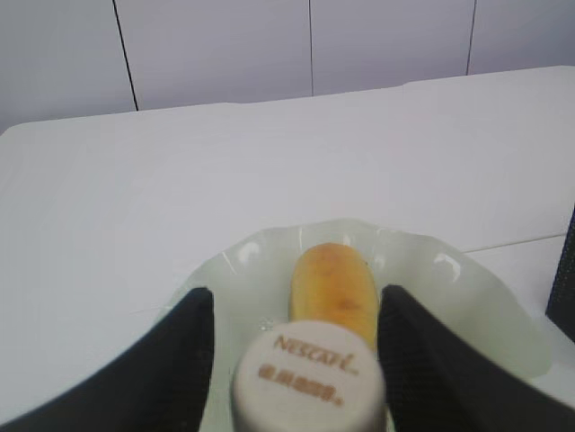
Operator: Is the white cap positioned less than 0.02 m from the arm's fingertips?
Robot: no
